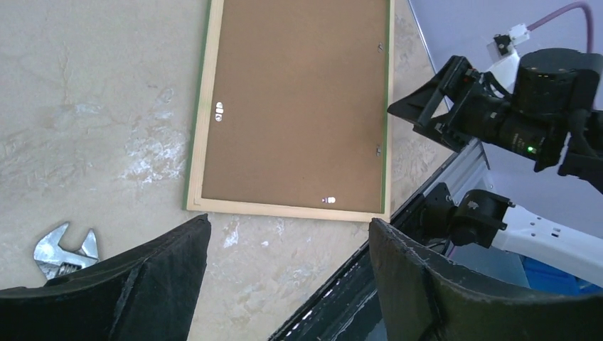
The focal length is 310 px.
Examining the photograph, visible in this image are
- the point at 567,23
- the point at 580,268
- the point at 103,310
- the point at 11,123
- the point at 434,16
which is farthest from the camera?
the point at 434,16

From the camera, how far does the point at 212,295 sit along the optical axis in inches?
14.35

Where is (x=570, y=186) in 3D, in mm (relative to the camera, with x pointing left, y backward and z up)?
(-577, -659, -29)

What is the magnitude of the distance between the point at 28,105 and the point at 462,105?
19.11 inches

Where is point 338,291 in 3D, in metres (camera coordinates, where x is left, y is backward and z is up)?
(-0.049, -0.474, -0.184)

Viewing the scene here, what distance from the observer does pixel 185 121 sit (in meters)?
0.364

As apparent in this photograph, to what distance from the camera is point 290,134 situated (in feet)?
1.438

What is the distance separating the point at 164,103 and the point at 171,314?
0.304 meters

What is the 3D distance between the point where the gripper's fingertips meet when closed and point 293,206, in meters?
0.290

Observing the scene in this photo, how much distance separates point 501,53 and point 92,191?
1.692ft

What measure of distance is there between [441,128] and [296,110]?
203mm

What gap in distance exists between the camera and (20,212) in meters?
0.275

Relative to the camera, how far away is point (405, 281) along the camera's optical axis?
0.095m

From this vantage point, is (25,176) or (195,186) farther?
(195,186)

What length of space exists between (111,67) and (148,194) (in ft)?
0.463

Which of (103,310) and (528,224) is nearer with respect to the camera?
(103,310)

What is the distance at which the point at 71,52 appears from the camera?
0.305 meters

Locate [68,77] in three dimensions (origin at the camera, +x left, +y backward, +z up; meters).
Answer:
(0.239, -0.303, 0.096)

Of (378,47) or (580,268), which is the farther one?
(378,47)

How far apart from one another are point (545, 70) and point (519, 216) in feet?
0.855

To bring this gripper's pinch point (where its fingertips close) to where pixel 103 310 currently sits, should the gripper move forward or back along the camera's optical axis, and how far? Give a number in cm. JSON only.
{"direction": "back", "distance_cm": 8.1}

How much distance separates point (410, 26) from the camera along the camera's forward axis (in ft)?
2.072

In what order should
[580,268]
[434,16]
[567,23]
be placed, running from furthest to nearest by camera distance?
[434,16] → [567,23] → [580,268]

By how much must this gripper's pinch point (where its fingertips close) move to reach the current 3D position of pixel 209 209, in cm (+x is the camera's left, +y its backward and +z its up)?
(10.8, -21.8, -2.0)

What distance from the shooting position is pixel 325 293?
1.514 feet

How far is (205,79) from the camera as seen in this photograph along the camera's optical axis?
37.5 centimetres

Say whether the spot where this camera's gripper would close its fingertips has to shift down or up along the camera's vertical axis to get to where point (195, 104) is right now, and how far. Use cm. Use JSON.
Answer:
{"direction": "up", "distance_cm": 10.8}
